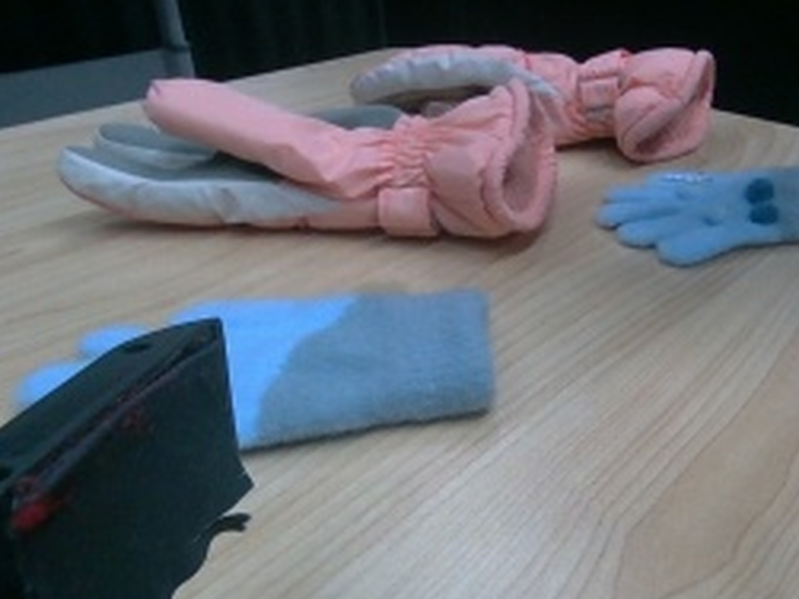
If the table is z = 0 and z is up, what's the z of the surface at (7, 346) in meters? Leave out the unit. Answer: 0.000
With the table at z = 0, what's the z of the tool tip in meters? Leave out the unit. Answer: 0.063
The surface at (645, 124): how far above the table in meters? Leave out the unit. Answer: 0.024
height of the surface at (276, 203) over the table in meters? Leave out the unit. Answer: 0.016
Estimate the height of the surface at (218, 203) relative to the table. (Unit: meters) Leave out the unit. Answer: 0.016
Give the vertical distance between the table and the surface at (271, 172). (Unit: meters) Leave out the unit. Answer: 0.026
